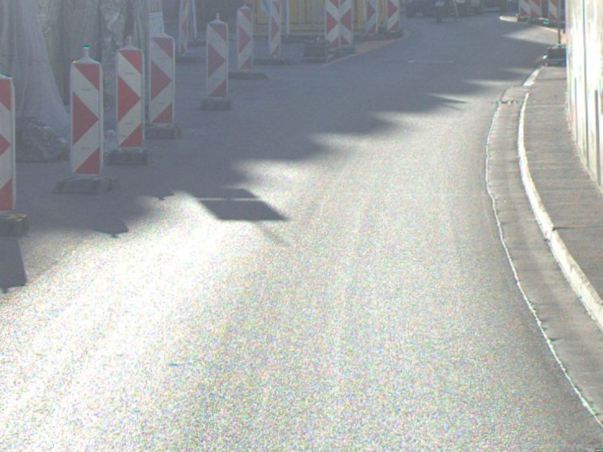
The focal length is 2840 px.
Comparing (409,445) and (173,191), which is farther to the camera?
(173,191)

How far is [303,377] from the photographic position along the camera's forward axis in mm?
13519

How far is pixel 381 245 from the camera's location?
20.9m

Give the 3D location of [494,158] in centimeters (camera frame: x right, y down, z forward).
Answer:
(204, -71, 3015)

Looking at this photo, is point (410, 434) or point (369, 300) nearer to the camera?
point (410, 434)

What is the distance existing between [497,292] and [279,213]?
6117 mm

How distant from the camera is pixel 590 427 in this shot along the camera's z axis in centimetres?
1199

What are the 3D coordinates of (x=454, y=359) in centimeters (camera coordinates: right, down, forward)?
(77, 66, 1429)

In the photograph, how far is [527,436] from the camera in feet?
38.4

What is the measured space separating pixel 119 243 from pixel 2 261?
1603mm

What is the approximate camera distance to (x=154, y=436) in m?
11.6

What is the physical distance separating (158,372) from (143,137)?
15780 mm

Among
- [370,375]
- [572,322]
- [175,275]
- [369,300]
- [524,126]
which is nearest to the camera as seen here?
[370,375]

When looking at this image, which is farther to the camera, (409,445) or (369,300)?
(369,300)

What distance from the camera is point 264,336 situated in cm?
1524

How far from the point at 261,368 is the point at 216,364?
12.7 inches

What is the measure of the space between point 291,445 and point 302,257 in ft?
27.8

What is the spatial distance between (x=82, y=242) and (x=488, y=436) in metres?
9.62

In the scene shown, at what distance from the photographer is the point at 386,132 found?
34.2m

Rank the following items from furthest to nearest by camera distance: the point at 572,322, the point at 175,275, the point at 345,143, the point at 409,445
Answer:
the point at 345,143 > the point at 175,275 > the point at 572,322 > the point at 409,445

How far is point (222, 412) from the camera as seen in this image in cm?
1231

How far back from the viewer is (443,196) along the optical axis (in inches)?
1004

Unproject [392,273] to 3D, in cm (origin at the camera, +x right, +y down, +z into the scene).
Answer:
(61, 31, 1897)
